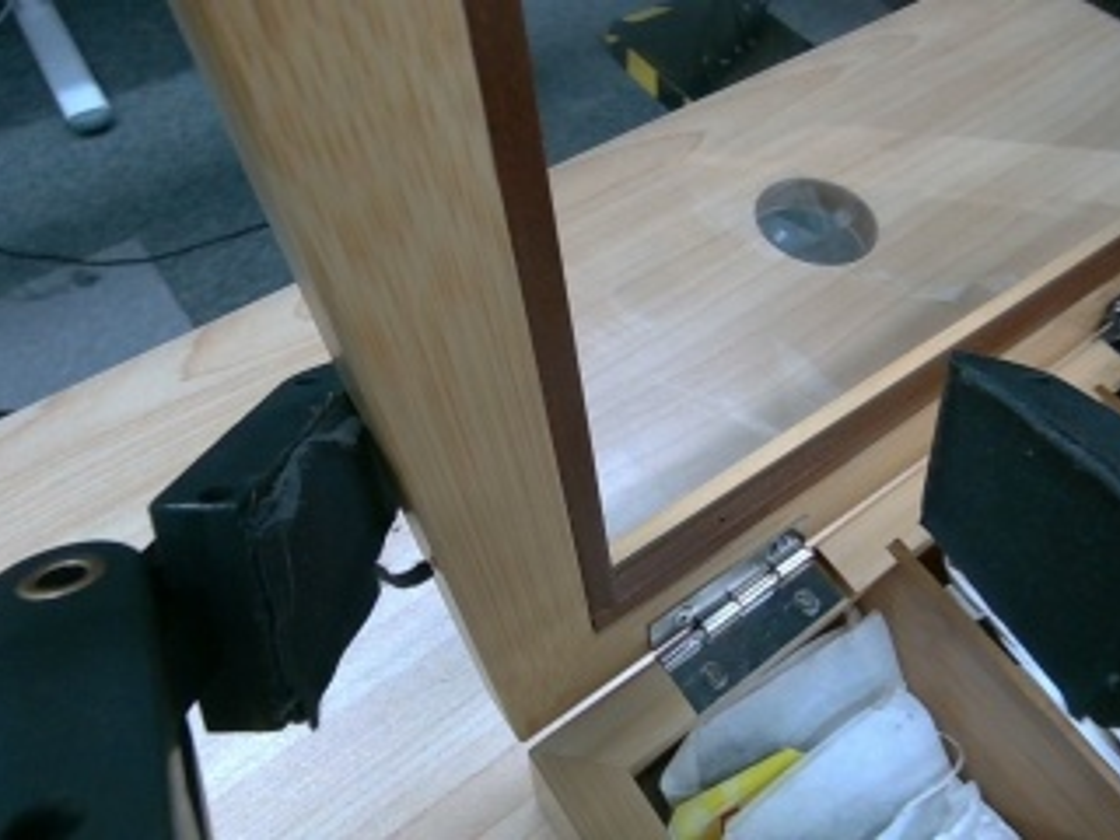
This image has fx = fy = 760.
Teleop here, how wide is the metal hinge @ <726, 631> so I can set the jaws (inches)?

Just about 0.7 inches.

What's the camera's distance to the lid @ <642, 372> (inches)?

About 10.3 inches.

depth of the metal hinge @ <726, 631>
In inches, please.

Maybe 5.5 inches.

